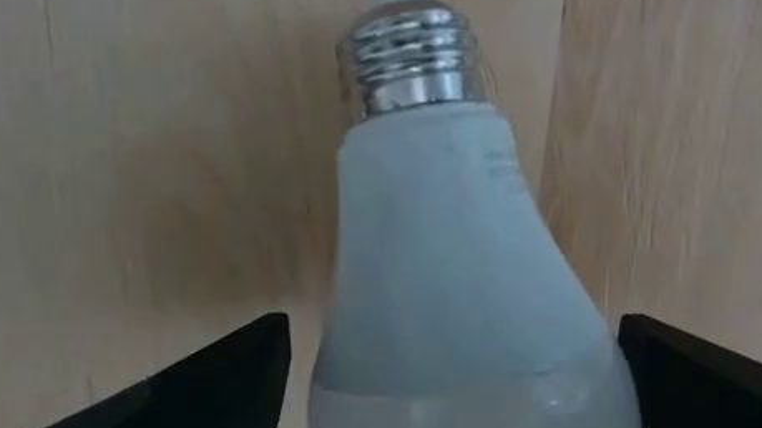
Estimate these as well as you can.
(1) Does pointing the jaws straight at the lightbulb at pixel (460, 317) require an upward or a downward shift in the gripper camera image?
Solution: Up.
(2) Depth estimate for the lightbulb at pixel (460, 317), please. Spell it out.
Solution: Seventy-eight millimetres.
